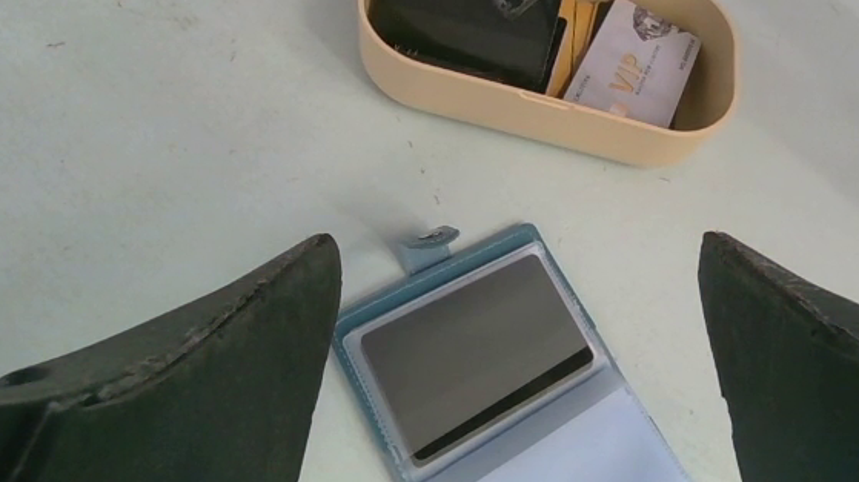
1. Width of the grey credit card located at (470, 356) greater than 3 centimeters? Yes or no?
Yes.
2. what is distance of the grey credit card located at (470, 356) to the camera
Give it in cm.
About 27.4 centimeters.
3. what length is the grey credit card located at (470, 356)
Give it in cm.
About 8.6 centimeters.
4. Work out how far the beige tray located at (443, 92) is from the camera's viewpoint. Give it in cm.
About 31.0 centimeters.
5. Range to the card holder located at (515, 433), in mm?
About 263 millimeters.
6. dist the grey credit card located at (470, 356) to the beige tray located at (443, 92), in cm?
About 12.0 centimeters.
